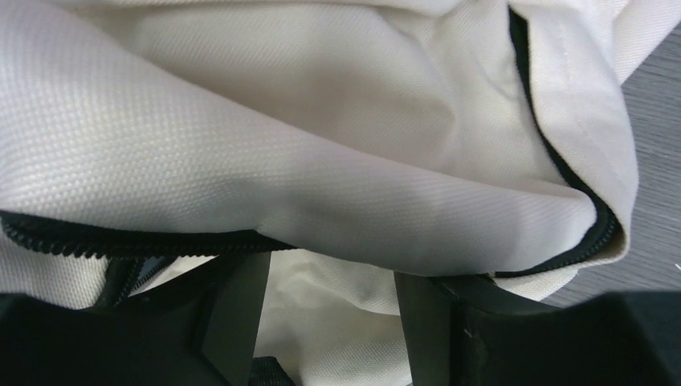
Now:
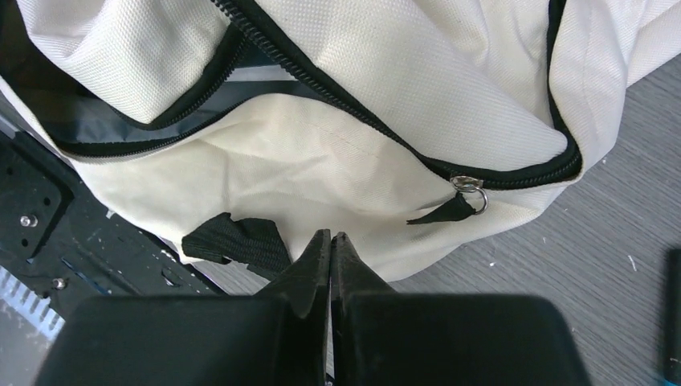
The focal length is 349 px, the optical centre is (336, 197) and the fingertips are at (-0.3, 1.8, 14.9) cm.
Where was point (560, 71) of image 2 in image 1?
[547, 109]
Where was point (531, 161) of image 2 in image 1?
[556, 252]
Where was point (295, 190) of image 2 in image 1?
[288, 302]
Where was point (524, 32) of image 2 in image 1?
[491, 71]
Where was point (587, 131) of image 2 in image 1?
[608, 181]
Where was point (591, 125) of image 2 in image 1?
[608, 170]
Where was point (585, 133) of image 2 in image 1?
[608, 186]
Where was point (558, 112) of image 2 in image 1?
[566, 164]
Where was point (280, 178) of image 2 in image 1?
[269, 294]
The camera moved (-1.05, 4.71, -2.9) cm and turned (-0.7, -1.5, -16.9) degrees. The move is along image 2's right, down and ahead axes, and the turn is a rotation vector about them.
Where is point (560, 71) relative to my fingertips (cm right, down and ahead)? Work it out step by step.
In image 1: (547, 109)
Lens distortion: small
Without the rotation = (547, 109) rotated by (0.7, 1.5, 16.9) degrees = (578, 171)
Parallax in y = 171 - 71 = 100 px
Pixels from centre = 171 - 197 = -26 px
Depth = (focal length * move down - pixels from centre * move ahead) / parallax = (349 * 4.71 - (-26) * (-2.9)) / 100 = (1643.79 - 75.4) / 100 = 1568.39 / 100 = 15.7 cm
Right of the camera ~ 10.3 cm
Down from the camera ~ -5.7 cm
From the fingertips = (right, down, depth) - fingertips = (10.3, -5.7, 15.7) - (-0.3, 1.8, 14.9) = (10.6, -7.5, 0.8) cm
Would closing now pinch that exact spot? no
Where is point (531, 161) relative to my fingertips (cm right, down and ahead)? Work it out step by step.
In image 1: (556, 252)
Lens distortion: small
Without the rotation = (556, 252) rotated by (0.7, 1.5, 16.9) degrees = (543, 312)
Parallax in y = 312 - 161 = 151 px
Pixels from centre = 312 - 197 = 115 px
Depth = (focal length * move down - pixels from centre * move ahead) / parallax = (349 * 4.71 - 115 * (-2.9)) / 151 = (1643.79 - (-333.5)) / 151 = 1977.29 / 151 = 13.1 cm
Right of the camera = (x - centre x) * depth / focal length = (531 - 336) * 13.1 / 349 = 7.3 cm
Down from the camera = (y - centre y) * depth / focal length = (161 - 197) * 13.1 / 349 = -1.4 cm
From the fingertips = (right, down, depth) - fingertips = (7.3, -1.4, 13.1) - (-0.3, 1.8, 14.9) = (7.6, -3.2, -1.8) cm
Would closing now pinch that exact spot? no
